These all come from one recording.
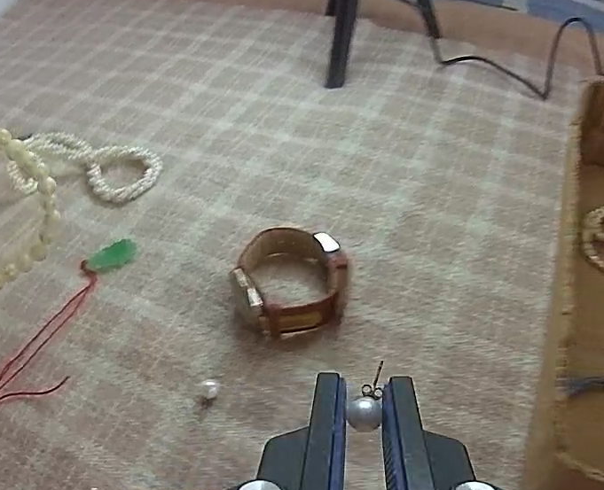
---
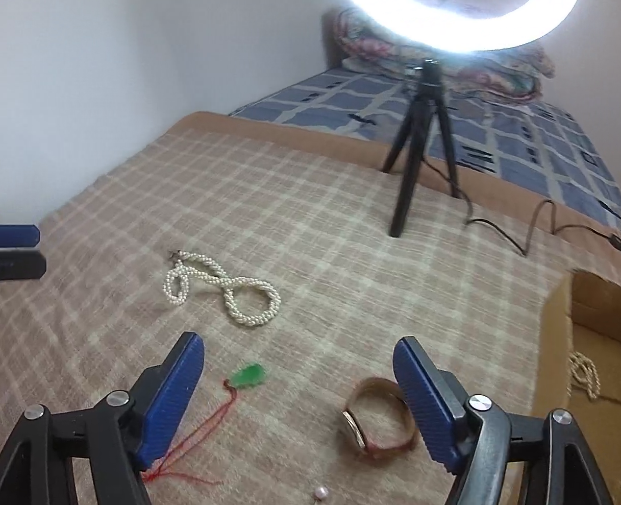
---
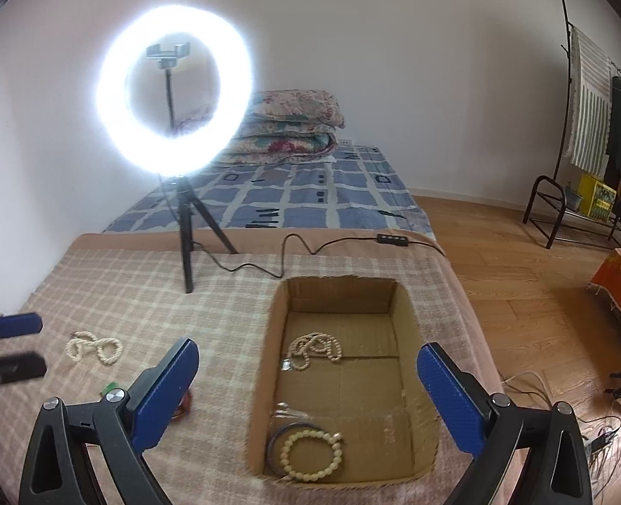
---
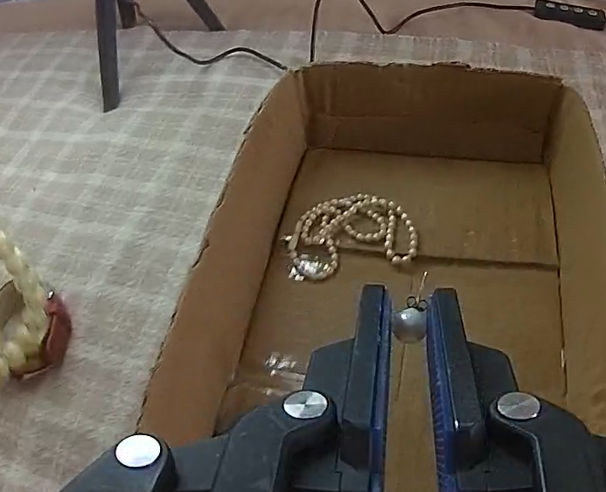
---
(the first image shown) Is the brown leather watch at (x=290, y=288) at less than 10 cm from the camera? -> no
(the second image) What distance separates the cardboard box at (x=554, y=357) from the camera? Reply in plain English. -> Seen from the camera, the cardboard box at (x=554, y=357) lies at a depth of 18.8 cm.
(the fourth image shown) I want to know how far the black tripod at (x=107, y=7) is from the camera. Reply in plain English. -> The black tripod at (x=107, y=7) sits 38.8 cm from the camera.
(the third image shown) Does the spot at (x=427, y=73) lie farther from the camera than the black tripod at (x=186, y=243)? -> yes
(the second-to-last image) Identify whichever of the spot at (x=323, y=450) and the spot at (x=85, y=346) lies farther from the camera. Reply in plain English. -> Of the two, the spot at (x=323, y=450) and the spot at (x=85, y=346), the farther is the spot at (x=85, y=346).
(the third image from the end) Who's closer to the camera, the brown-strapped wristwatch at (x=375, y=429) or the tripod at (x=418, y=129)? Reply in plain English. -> Checking the brown-strapped wristwatch at (x=375, y=429) against the tripod at (x=418, y=129), the one with less depth is the brown-strapped wristwatch.
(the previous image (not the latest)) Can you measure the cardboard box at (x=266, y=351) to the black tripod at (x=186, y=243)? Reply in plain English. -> The actual distance between the cardboard box at (x=266, y=351) and the black tripod at (x=186, y=243) is close to 26.1 cm.
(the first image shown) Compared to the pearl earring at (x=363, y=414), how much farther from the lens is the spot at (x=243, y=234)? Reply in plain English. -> The depth of the spot at (x=243, y=234) minus the depth of the pearl earring at (x=363, y=414) comes out to 19.2 cm.
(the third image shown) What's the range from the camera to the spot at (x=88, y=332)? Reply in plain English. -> The spot at (x=88, y=332) has a depth from the camera of 32.7 cm.
